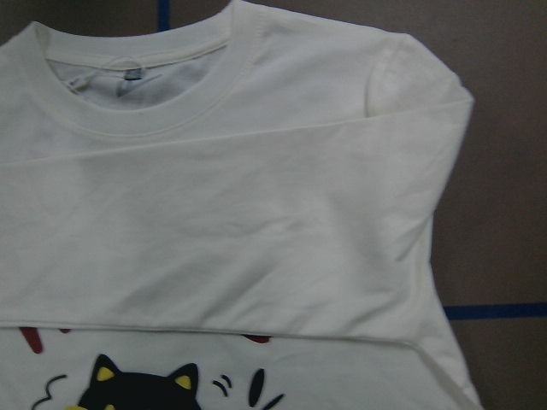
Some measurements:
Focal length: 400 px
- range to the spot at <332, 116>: 0.300 metres
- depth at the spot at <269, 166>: 0.300 metres
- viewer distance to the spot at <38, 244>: 0.307 metres
